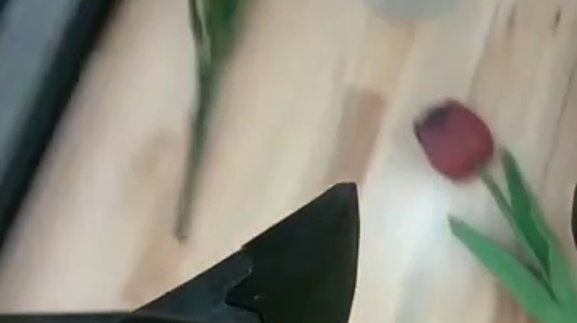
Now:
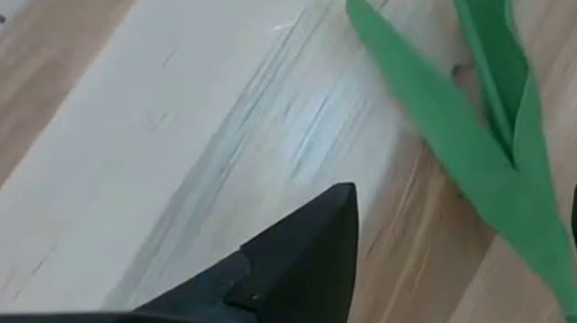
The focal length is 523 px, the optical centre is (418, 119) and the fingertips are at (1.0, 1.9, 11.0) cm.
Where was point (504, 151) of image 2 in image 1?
[548, 291]
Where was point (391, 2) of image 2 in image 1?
[472, 217]
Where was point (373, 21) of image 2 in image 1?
[466, 230]
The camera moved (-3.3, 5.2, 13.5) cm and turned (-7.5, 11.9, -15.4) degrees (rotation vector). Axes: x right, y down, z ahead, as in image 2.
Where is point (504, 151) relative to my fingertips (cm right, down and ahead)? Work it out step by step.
In image 1: (548, 291)
Lens distortion: small
With the camera's turn undone = (548, 291) rotated by (7.5, -11.9, 15.4) degrees = (397, 228)
Shift in x = 397 - 504 = -107 px
Pixels from centre = 397 - 418 = -21 px
Depth = (focal length * move right - pixels from centre * move ahead) / shift = (523 * (-3.3) - (-21) * 13.5) / (-107) = (-1725.9 - (-283.5)) / (-107) = -1442.4 / (-107) = 13.5 cm
Right of the camera = (x - centre x) * depth / focal length = (504 - 418) * 13.5 / 523 = 2.2 cm
Down from the camera = (y - centre y) * depth / focal length = (151 - 119) * 13.5 / 523 = 0.8 cm
From the fingertips = (right, down, depth) - fingertips = (2.2, 0.8, 13.5) - (1.0, 1.9, 11.0) = (1.2, -1.1, 2.5) cm
Would closing now pinch that exact spot? no
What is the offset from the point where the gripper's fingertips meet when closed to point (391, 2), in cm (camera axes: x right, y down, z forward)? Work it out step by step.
In image 1: (472, 217)
Lens distortion: small
With the camera's turn undone = (472, 217) rotated by (7.5, -11.9, 15.4) degrees = (346, 144)
Shift in y = 144 - 2 = 142 px
Pixels from centre = 144 - 119 = 25 px
Depth = (focal length * move down - pixels from centre * move ahead) / shift = (523 * 5.2 - 25 * 13.5) / 142 = (2719.6 - 337.5) / 142 = 2382.1 / 142 = 16.8 cm
Right of the camera = (x - centre x) * depth / focal length = (391 - 418) * 16.8 / 523 = -0.9 cm
Down from the camera = (y - centre y) * depth / focal length = (2 - 119) * 16.8 / 523 = -3.8 cm
From the fingertips = (right, down, depth) - fingertips = (-0.9, -3.8, 16.8) - (1.0, 1.9, 11.0) = (-1.9, -5.7, 5.8) cm
Would closing now pinch that exact spot? no
